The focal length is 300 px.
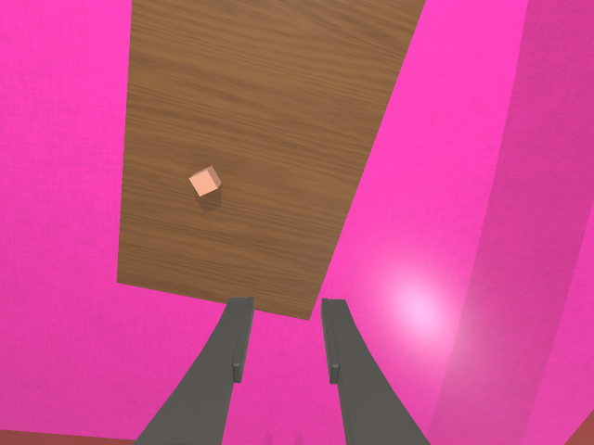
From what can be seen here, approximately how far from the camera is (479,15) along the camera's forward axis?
0.28 m

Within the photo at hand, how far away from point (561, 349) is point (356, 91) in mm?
502

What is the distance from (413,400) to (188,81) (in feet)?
1.84

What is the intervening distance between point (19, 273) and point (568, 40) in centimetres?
66.9

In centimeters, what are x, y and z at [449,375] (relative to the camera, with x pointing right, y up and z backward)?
(24.1, -24.3, -47.3)

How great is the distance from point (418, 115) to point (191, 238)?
0.963ft

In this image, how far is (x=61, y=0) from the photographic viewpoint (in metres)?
0.27

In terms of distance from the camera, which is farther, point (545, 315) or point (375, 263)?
point (545, 315)

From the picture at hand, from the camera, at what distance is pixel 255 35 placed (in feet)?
0.93

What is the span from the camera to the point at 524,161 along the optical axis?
342mm

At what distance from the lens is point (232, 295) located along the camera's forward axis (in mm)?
399

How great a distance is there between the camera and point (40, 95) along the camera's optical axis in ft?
0.98

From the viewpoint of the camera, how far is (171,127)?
1.030 feet

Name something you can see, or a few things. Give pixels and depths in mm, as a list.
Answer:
- cube (205, 181): 315 mm

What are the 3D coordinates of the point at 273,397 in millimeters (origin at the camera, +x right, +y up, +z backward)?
(-38, -279, -478)

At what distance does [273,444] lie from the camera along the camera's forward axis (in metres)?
0.53

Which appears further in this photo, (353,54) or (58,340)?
(58,340)

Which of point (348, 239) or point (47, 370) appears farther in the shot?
point (47, 370)
